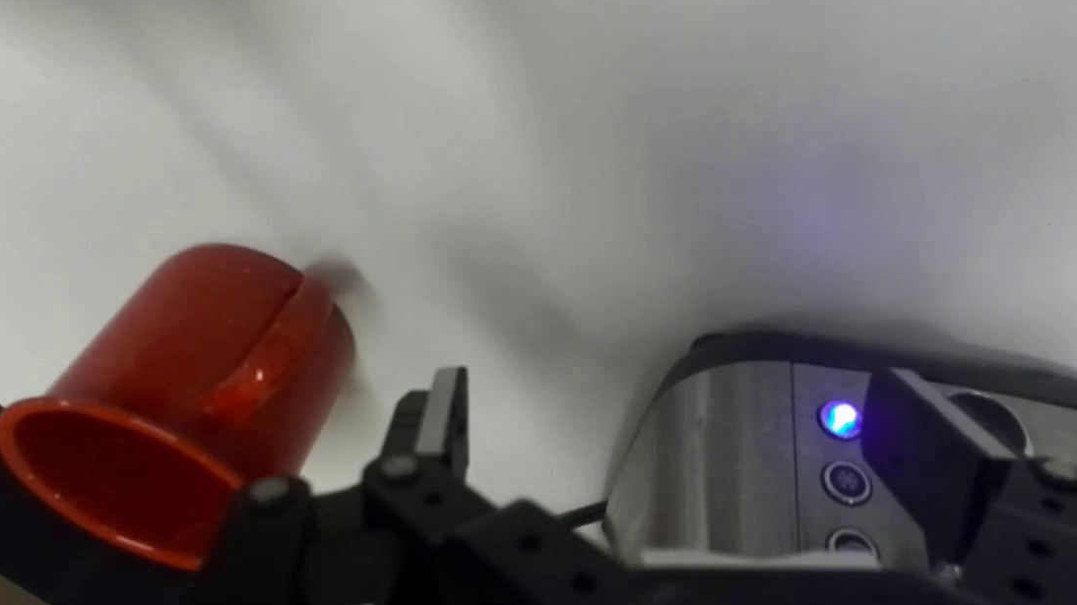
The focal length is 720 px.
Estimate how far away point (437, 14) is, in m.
0.18
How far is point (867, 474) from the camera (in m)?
0.17
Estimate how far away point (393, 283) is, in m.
0.25
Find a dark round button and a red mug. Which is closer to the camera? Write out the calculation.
Dark round button: at (847, 485), depth ~ 16.4 cm
Red mug: at (182, 413), depth ~ 20.1 cm
Depths: 16.4 < 20.1
Closer: dark round button
